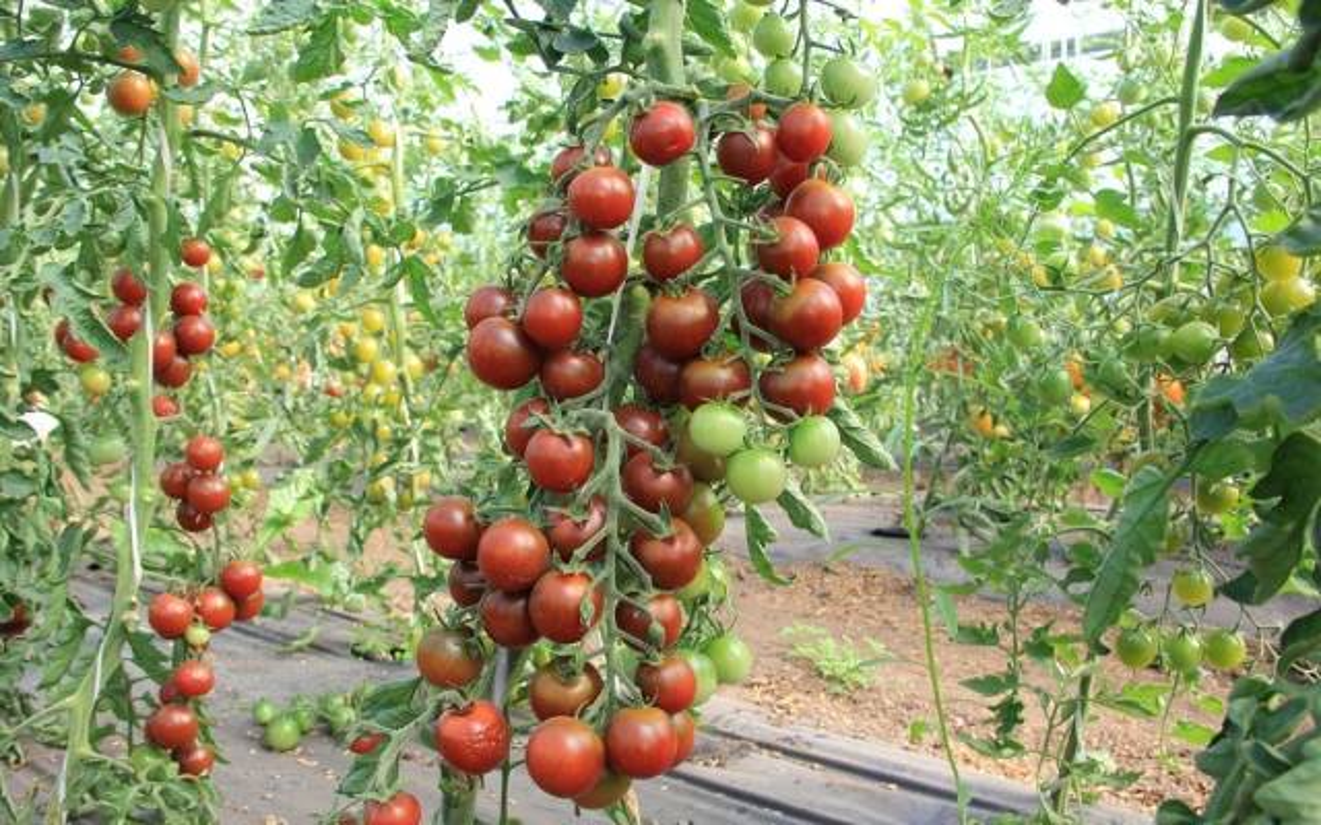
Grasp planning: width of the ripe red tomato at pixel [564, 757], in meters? 0.040 m
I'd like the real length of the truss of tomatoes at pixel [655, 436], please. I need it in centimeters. 39.6 cm
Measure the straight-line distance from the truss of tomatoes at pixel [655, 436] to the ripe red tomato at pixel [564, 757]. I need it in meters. 0.177 m
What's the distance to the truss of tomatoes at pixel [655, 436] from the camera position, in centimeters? 84.2 cm
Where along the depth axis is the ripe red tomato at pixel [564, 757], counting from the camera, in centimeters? 76.9 cm
